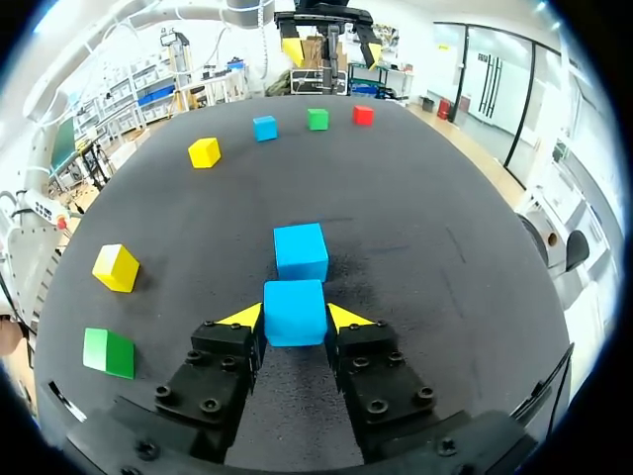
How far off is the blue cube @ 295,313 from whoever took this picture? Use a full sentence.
The image puts the blue cube @ 295,313 at a depth of 9.4 cm.
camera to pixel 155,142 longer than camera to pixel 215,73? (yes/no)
No
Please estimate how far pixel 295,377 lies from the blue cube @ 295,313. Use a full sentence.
Taking depth into account, pixel 295,377 and the blue cube @ 295,313 are 4.5 cm apart.
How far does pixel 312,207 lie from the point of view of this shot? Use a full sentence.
The estimated depth of pixel 312,207 from the camera is 19.1 cm.
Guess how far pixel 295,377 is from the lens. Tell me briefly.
The camera is separated from pixel 295,377 by 9.8 cm.
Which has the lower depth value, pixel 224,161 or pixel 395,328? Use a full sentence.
Looking at pixel 224,161 and pixel 395,328, the camera sits closer to pixel 395,328.
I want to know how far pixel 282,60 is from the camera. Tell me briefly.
Measured from the camera, pixel 282,60 is 290.0 cm away.
